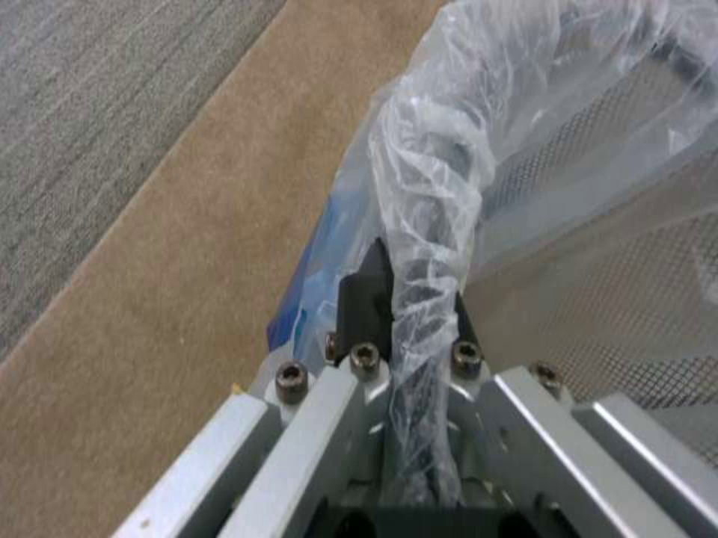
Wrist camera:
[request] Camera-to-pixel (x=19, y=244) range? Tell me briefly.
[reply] Pixel (x=19, y=244) lies at roughly 43.1 cm from the camera.
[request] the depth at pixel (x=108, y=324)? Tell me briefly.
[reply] Pixel (x=108, y=324) is at a depth of 40.8 cm.
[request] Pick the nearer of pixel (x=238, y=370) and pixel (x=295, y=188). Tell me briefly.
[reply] Between pixel (x=238, y=370) and pixel (x=295, y=188), the one more in the foreground is pixel (x=238, y=370).
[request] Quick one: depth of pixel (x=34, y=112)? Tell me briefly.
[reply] The distance between the lens and pixel (x=34, y=112) is 50.3 cm.
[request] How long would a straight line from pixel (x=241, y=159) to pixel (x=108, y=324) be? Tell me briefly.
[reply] The distance from pixel (x=241, y=159) to pixel (x=108, y=324) is 23.6 cm.
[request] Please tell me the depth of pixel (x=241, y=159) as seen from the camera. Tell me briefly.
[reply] Pixel (x=241, y=159) lies at roughly 53.2 cm from the camera.
